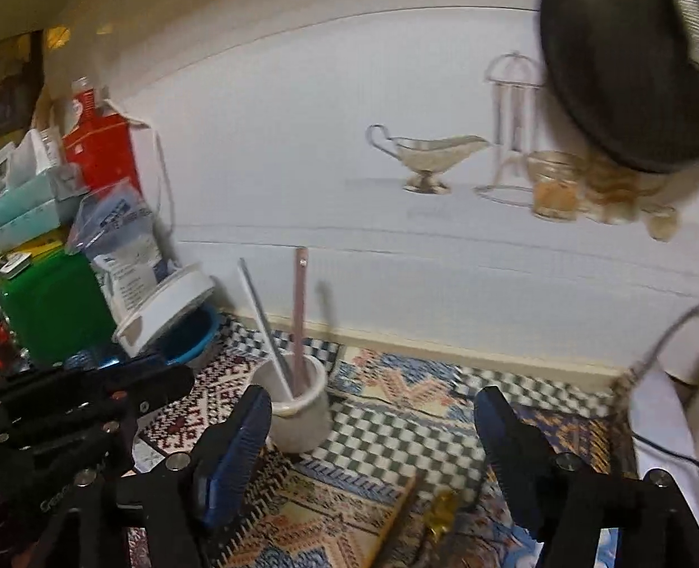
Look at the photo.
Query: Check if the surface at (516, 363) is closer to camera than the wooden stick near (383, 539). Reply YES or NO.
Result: NO.
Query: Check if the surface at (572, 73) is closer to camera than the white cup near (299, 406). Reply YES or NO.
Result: YES.
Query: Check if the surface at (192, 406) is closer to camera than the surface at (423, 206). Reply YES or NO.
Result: NO.
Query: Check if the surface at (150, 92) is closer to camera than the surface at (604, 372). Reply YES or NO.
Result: NO.
